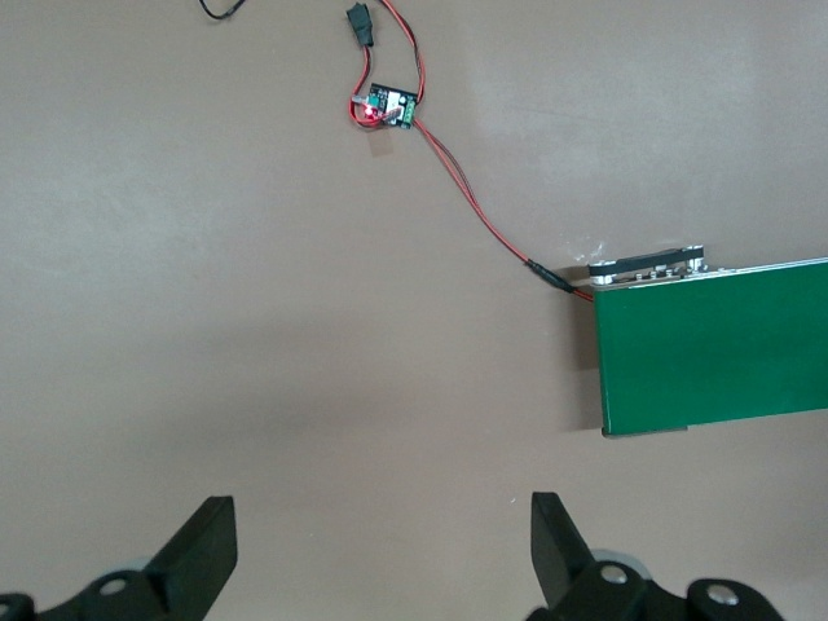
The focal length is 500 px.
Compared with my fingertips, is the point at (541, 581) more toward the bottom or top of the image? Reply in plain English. The point at (541, 581) is nearer the bottom of the image than the fingertips.
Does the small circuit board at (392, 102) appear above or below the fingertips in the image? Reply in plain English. The small circuit board at (392, 102) appears above the fingertips in the image.
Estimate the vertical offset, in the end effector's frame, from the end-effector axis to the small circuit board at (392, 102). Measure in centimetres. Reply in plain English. The up/down offset of the small circuit board at (392, 102) from the tool axis, in the tool frame, is 24.8 cm up.
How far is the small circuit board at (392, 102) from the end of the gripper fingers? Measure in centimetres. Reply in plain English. About 44.2 cm from the small circuit board at (392, 102).
